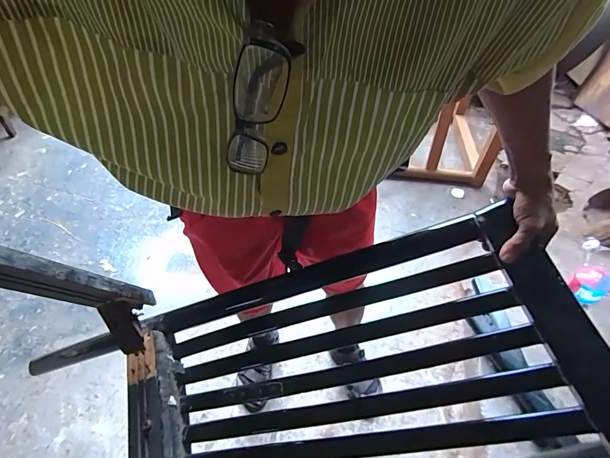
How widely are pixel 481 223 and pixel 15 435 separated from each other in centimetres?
121.8

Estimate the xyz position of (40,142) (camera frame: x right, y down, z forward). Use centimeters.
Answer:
(-147.2, -48.1, 183.7)

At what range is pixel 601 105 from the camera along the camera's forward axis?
191.7 cm

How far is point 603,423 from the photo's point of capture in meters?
0.42

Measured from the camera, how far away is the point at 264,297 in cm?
59.3

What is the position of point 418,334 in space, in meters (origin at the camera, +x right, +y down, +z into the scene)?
(0.165, 0.158, 0.544)

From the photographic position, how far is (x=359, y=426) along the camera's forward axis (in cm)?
50.9

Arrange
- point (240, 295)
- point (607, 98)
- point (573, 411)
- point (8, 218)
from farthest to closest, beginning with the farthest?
point (607, 98) > point (8, 218) > point (240, 295) > point (573, 411)

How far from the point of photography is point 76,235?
1.40 meters

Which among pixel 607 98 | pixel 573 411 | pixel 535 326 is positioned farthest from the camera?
pixel 607 98

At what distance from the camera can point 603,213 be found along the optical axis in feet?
4.93

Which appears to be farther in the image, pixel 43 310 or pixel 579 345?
pixel 43 310

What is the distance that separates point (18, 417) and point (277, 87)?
3.989 feet

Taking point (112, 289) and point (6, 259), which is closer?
point (6, 259)

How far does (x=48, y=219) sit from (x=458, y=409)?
1.67 meters

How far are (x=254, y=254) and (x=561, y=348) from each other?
0.43 meters

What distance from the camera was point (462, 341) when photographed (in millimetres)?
518

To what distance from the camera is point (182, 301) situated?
1219 mm

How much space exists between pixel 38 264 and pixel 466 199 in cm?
161.9

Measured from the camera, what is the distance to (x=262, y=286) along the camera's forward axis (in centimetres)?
60.4

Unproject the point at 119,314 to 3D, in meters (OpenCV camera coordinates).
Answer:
(-0.298, 0.138, 0.542)

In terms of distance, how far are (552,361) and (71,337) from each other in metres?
1.26

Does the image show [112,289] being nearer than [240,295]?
Yes
